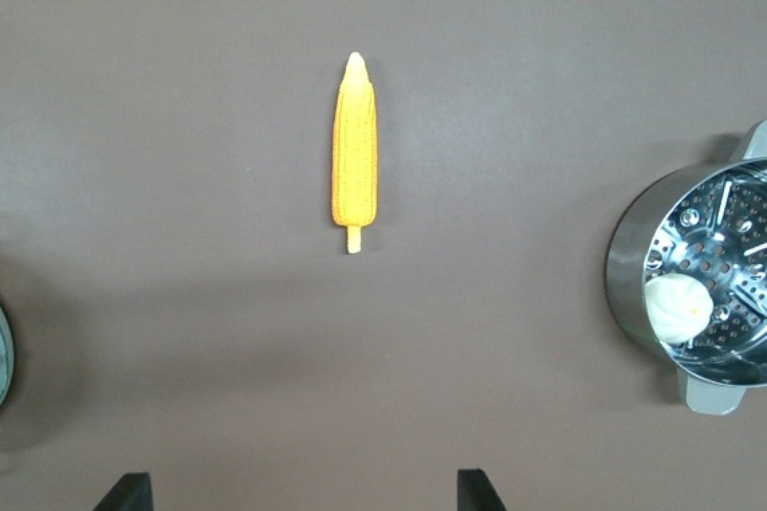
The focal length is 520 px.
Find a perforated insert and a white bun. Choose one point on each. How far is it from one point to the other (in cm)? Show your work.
Perforated insert: at (700, 274), depth ≈ 59.4 cm
White bun: at (677, 307), depth ≈ 56.3 cm
Gap across the image ≈ 6.0 cm
Depth gap = 59.4 - 56.3 = 3.1 cm
Total distance = √(gap across the image² + depth gap²) = √(6.0² + 3.1²) = 6.8 cm
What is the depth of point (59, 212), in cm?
59.6
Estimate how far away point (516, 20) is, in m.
0.550
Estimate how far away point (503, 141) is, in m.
0.574
